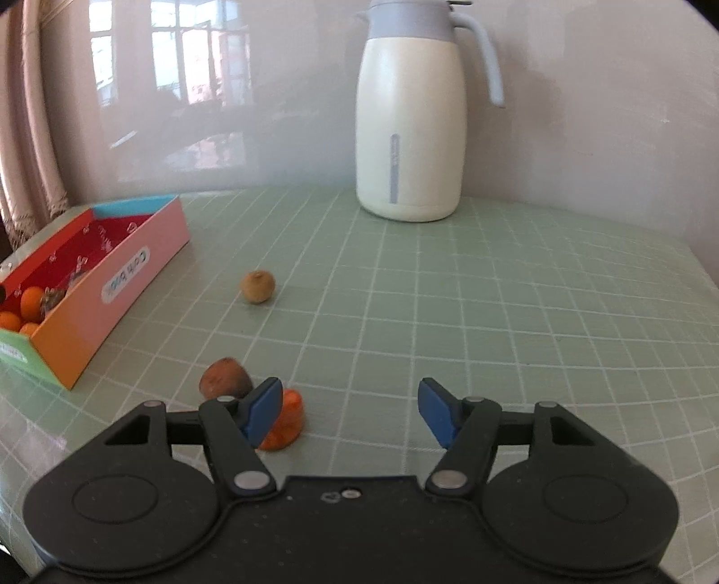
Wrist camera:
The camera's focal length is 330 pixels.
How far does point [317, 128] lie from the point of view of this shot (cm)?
44.4 centimeters
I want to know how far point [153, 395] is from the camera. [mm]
192 millimeters
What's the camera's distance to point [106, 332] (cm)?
23.3 centimeters
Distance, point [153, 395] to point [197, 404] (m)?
0.037 meters
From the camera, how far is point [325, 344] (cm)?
23.0 centimeters
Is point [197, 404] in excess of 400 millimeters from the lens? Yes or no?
No
